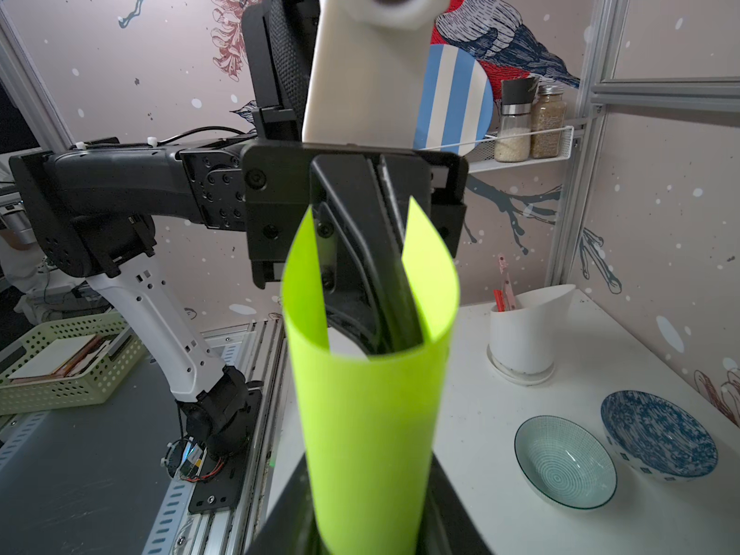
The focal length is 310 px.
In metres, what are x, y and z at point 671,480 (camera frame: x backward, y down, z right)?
(-0.422, 0.252, 0.400)

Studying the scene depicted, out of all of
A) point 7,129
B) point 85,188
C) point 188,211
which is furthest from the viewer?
point 7,129

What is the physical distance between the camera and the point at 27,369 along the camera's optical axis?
703 mm

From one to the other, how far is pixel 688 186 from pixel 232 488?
843 mm

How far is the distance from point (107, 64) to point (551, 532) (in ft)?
3.105

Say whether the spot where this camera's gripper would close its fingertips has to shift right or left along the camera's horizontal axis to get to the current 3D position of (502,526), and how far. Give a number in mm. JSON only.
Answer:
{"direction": "right", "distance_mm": 169}

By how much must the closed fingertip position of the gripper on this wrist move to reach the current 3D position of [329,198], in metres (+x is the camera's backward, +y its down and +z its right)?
(-0.013, -0.076, -0.014)

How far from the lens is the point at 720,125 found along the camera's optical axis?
45.4cm

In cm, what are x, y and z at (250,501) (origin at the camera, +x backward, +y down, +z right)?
(-46.3, 31.0, -17.8)

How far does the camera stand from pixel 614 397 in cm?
47.2

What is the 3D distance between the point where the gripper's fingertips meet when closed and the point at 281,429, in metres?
0.525

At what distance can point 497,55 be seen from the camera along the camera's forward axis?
23.49 inches

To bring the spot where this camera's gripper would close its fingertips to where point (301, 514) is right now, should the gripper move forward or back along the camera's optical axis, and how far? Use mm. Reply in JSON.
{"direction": "back", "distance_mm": 31}

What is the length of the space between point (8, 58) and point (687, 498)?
3.783 feet

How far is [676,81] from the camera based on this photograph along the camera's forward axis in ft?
1.573

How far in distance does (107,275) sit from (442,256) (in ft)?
1.364

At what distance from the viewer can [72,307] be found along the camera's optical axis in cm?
112.1

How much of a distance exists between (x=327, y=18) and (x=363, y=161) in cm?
4.6

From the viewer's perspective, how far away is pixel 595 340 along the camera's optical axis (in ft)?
2.081

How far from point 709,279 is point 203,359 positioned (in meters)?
0.791

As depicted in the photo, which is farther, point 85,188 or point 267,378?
point 267,378

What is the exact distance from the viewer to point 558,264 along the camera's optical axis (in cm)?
80.3

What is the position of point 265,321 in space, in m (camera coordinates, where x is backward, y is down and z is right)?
(-0.807, 0.106, -0.273)

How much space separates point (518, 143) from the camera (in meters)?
0.578

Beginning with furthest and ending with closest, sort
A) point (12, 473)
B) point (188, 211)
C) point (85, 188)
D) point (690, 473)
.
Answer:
1. point (12, 473)
2. point (690, 473)
3. point (85, 188)
4. point (188, 211)

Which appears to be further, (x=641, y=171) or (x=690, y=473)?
(x=641, y=171)

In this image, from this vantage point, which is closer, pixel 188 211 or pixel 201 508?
pixel 188 211
